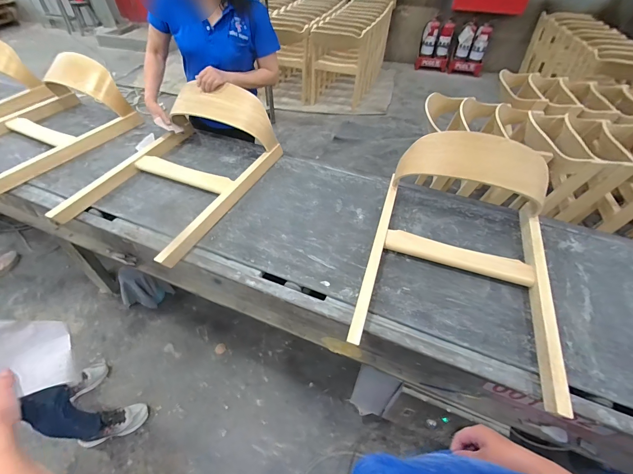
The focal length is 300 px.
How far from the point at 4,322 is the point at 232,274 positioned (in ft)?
1.75

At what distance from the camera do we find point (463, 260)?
3.087ft

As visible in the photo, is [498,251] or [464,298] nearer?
[464,298]

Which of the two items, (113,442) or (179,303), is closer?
(113,442)

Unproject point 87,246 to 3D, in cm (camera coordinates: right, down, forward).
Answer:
(-93.9, 3.8, 124.3)

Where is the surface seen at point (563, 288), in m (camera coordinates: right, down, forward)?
(0.744, 0.155, 0.911)

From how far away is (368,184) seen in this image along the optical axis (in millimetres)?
1252

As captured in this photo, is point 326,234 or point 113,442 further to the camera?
point 113,442

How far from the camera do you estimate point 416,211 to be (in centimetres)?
113.3

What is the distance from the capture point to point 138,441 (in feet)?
4.06

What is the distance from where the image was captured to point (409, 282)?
0.92m

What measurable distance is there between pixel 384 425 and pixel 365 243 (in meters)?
0.86

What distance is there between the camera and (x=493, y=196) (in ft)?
6.37

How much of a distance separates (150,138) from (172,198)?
440 millimetres

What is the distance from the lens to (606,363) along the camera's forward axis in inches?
29.87

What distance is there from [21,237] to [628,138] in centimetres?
362.9

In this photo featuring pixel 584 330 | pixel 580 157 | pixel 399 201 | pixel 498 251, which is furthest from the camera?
pixel 580 157

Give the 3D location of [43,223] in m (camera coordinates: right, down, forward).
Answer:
(-1.173, -0.057, 1.302)

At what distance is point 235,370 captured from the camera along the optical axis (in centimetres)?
142.2

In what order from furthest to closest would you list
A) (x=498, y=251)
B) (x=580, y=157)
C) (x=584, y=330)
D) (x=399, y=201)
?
(x=580, y=157) > (x=399, y=201) > (x=498, y=251) > (x=584, y=330)

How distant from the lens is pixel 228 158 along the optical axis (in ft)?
4.39

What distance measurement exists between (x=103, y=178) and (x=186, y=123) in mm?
457

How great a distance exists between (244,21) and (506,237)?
1.27 m
